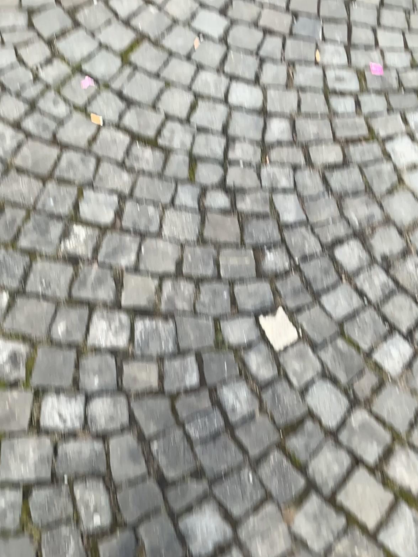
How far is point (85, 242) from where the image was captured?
142 cm

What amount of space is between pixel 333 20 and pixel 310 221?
2.53 ft

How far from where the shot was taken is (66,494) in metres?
1.17

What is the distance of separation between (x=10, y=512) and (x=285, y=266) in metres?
0.84

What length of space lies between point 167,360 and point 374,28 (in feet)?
4.30

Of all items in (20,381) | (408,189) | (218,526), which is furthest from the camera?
(408,189)

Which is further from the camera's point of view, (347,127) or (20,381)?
(347,127)

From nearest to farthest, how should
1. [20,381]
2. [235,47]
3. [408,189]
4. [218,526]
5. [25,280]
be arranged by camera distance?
[218,526] < [20,381] < [25,280] < [408,189] < [235,47]

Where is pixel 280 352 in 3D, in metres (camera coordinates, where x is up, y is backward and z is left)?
(-0.18, -1.35, -0.17)

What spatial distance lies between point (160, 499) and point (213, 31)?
4.49 ft

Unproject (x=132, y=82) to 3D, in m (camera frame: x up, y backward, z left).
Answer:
(0.57, -1.65, 0.22)

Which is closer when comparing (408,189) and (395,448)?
(395,448)

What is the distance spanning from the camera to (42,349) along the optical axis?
129cm

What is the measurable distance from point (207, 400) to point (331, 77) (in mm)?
1081

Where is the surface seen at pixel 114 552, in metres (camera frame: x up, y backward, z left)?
(-0.54, -1.13, 0.19)

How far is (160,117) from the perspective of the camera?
1612 millimetres

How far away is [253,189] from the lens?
5.08 ft

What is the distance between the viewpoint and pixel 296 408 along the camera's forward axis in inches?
51.0

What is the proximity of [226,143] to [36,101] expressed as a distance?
1.80 feet

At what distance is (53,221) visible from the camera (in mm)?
1438

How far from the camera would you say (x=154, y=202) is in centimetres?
149

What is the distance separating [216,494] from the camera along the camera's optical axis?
1202 mm

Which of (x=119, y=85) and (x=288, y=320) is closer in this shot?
(x=288, y=320)
